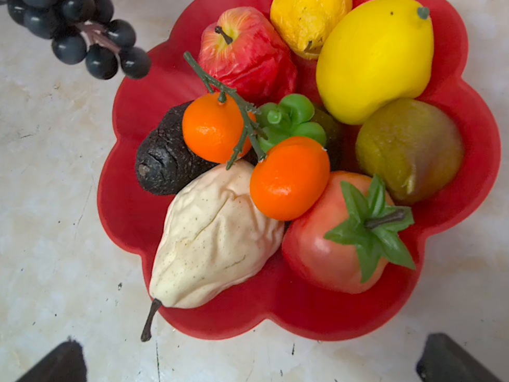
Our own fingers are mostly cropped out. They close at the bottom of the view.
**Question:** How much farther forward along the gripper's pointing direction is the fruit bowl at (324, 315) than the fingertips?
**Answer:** around 65 millimeters

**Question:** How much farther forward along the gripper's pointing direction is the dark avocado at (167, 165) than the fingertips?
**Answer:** around 132 millimeters

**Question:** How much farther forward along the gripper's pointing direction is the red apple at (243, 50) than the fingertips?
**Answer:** around 176 millimeters

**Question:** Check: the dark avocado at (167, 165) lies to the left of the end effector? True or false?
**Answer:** true

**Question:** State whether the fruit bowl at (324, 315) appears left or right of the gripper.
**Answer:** right

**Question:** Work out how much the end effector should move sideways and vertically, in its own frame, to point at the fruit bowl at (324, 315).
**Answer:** 35 millimeters right, 58 millimeters down

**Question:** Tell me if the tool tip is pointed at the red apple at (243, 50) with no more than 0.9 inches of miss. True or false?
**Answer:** false

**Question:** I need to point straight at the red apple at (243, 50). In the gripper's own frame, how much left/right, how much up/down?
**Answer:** 9 millimeters left, 44 millimeters up

